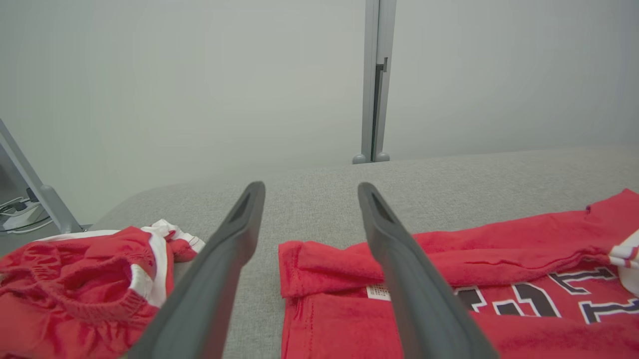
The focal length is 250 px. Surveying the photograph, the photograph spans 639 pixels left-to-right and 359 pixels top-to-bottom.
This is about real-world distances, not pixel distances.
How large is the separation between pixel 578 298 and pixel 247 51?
0.66 meters

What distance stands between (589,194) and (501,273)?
0.24m

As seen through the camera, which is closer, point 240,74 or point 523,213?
point 523,213

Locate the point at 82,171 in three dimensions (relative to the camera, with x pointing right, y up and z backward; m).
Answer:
(-0.695, 0.006, -0.694)

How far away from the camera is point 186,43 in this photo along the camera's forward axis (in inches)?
21.60

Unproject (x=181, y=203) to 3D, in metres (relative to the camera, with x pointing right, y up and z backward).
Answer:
(-0.212, -0.046, -0.376)

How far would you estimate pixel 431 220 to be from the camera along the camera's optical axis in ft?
0.93

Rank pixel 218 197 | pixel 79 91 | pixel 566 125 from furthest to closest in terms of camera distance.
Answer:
pixel 566 125, pixel 79 91, pixel 218 197

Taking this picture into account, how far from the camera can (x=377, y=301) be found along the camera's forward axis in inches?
7.67

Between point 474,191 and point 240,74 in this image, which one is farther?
point 240,74

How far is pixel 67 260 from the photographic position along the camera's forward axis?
0.28 m

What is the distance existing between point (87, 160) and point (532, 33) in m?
1.23

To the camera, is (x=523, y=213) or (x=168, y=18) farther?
(x=168, y=18)

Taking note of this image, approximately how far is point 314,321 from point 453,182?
0.28 m

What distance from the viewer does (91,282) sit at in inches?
8.33

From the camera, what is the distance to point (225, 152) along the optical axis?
2.283ft

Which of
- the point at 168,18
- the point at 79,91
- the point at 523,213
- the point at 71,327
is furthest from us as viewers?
the point at 79,91

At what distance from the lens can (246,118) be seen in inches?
25.47

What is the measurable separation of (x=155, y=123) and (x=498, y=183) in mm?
762

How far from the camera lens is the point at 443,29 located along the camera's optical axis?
1.835 ft

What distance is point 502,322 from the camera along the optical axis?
172mm

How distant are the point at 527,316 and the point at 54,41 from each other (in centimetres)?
93.0

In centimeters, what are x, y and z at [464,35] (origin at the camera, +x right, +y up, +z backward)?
(34.9, 33.0, -56.7)
